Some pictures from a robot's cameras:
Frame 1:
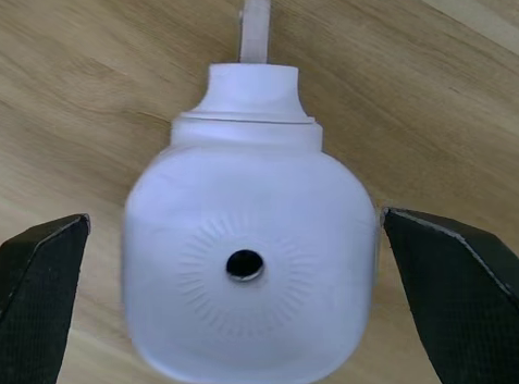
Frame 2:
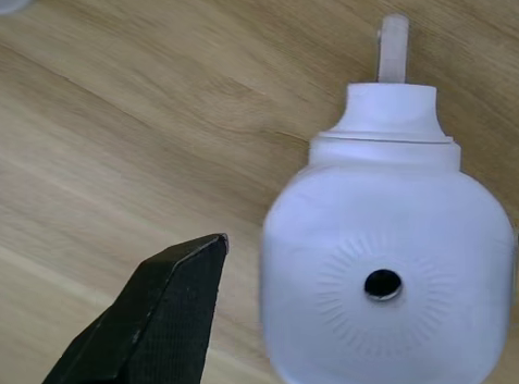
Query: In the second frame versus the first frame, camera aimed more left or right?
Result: left
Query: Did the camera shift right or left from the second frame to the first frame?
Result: right
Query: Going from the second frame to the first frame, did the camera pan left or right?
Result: right
